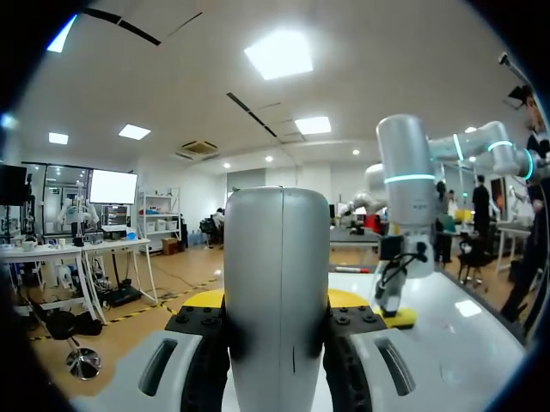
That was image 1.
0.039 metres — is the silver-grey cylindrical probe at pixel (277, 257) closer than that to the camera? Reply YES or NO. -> NO
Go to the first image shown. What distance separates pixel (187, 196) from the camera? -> 4.78 metres
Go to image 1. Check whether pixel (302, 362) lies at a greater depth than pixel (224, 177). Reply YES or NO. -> NO
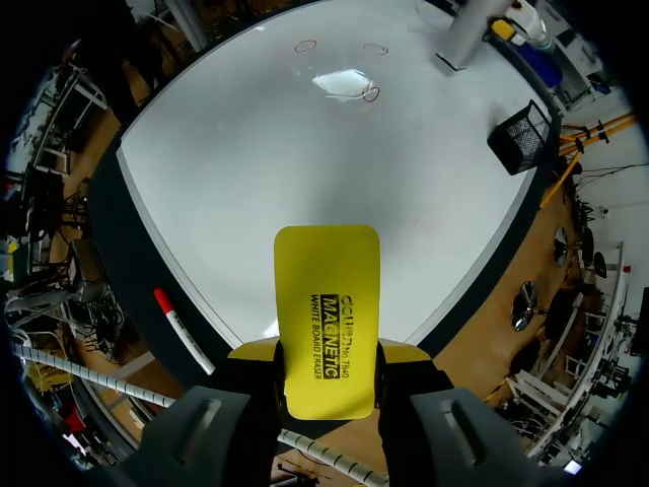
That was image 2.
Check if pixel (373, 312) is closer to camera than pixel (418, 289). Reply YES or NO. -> YES
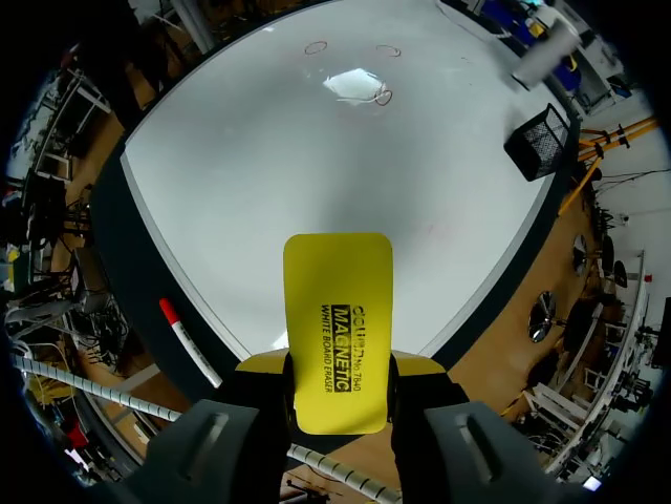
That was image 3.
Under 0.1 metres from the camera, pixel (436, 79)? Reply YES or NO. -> NO
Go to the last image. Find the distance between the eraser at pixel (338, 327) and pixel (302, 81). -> 0.31 metres
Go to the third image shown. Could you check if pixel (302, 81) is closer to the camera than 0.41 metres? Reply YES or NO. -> YES
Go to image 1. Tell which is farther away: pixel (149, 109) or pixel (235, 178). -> pixel (235, 178)
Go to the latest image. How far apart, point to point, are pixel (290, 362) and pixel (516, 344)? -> 0.35 metres
